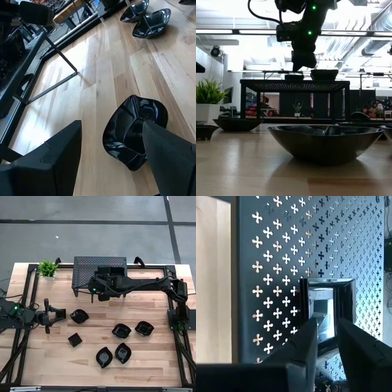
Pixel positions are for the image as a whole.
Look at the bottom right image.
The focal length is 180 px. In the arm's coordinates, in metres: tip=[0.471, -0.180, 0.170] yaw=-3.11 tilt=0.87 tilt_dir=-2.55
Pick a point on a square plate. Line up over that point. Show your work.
Square plate: pixel (326, 314)
Going straight down, the gripper lands at: (291, 320)
Gap right in the picture ≈ 0.035 m
Gap up in the picture ≈ 0.004 m
Picture right, in the arm's axes = (cos(yaw), sin(yaw)) = (cos(-3.11), sin(-3.11)) = (-1.000, -0.032)
Picture up, in the arm's axes = (-sin(yaw), cos(yaw)) = (0.032, -1.000)
Move = gap right × picture right + gap up × picture up = 0.035 × (-1.000, -0.032) + 0.004 × (0.032, -1.000) = (-0.035, -0.005) m
New position = tip + move = (0.471, -0.180) + (-0.035, -0.005) = (0.436, -0.185) m
Distance to move = √((-0.035)² + (-0.005)²) = 0.035 m
Lined up before the move (within 0.02 m)? 0.035 ≥ 0.02, so no
